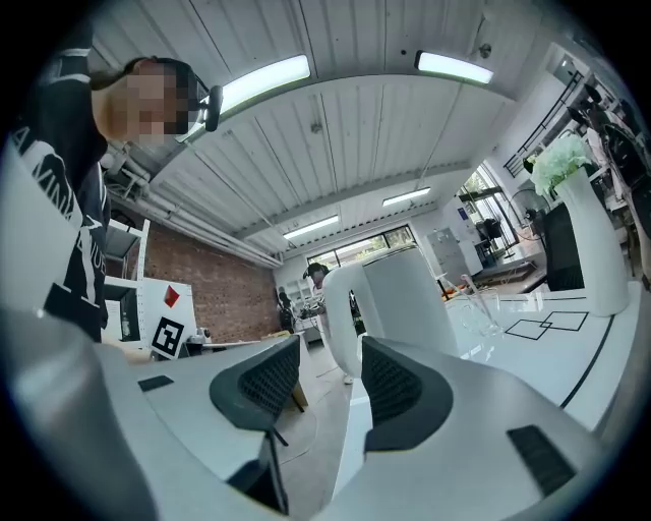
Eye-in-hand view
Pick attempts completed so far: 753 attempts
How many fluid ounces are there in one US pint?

There are 16 US fluid ounces in one US pint.

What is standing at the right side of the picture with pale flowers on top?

It is a tall white vase holding a bunch of pale green flowers.

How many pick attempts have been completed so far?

So far, 753 pick attempts have been completed.

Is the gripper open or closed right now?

It's open.

Report the depth value at the point near x=406, y=294. Answer in m. Use a full sentence.

The photo places the point near x=406, y=294 at a depth of 0.18 m.

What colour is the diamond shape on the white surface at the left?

Red.

